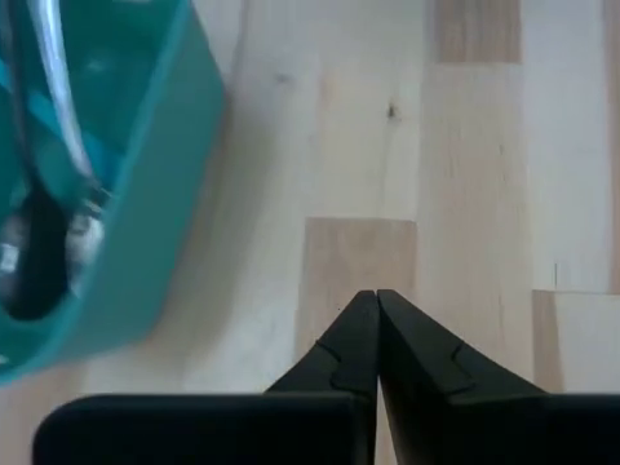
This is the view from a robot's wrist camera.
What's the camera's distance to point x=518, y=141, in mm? Point x=518, y=141 sits about 169 mm away.
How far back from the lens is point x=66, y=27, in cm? That's 20.1 cm.
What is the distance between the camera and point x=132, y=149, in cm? About 13.0 cm from the camera.
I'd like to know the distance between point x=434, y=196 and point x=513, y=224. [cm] Around 3.3 cm.
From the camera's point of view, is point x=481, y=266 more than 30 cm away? Nope.
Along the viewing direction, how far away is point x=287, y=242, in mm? The camera is 177 mm from point x=287, y=242.
